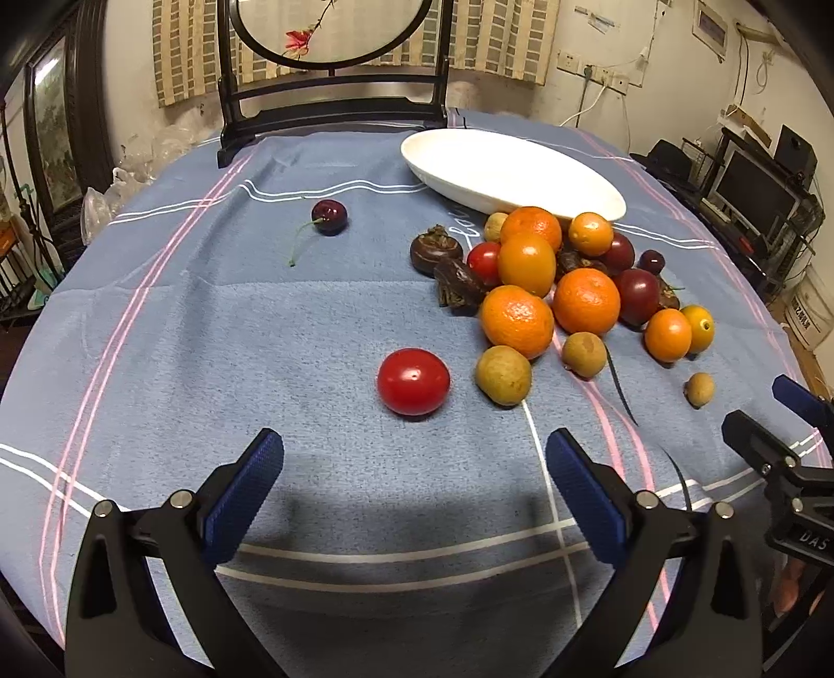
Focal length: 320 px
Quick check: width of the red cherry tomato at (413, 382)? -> about 3.3 centimetres
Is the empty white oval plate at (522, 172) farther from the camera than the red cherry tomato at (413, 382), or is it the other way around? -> the empty white oval plate
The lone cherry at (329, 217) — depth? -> about 23.0 centimetres
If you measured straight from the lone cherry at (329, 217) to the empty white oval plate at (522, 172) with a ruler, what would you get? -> about 26.3 centimetres
